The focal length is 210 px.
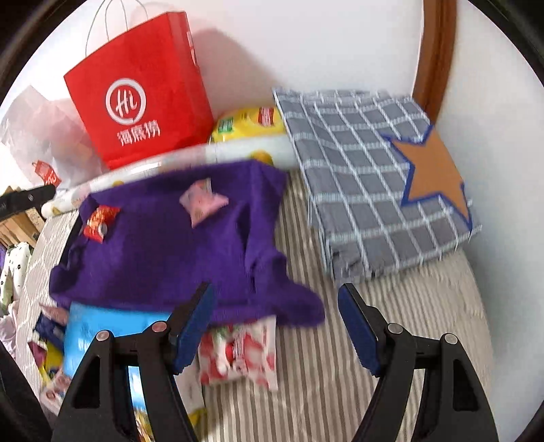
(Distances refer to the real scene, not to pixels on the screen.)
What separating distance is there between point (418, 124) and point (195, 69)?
14.96 inches

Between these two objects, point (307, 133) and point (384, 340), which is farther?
point (307, 133)

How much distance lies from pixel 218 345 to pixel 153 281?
0.378 ft

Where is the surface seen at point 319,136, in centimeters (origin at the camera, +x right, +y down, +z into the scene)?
(5.7, -12.3, 24.8)

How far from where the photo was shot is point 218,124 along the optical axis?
0.324 m

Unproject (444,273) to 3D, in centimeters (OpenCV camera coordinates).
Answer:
(21.7, 5.5, 20.1)

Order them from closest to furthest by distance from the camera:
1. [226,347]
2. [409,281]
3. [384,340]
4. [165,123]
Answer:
[384,340] < [226,347] < [409,281] < [165,123]

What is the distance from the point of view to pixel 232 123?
0.324m

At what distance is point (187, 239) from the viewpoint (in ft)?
0.787

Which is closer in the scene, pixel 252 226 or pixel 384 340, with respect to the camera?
pixel 384 340

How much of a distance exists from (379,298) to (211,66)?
44.9cm

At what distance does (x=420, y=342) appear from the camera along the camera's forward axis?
6.1cm

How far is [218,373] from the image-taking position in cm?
14.3

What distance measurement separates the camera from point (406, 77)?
0.977ft

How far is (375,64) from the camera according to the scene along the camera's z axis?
0.944 feet

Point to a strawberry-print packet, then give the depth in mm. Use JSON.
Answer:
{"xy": [237, 353], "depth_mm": 150}

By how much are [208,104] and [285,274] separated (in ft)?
1.147

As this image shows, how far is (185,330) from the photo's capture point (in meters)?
0.069
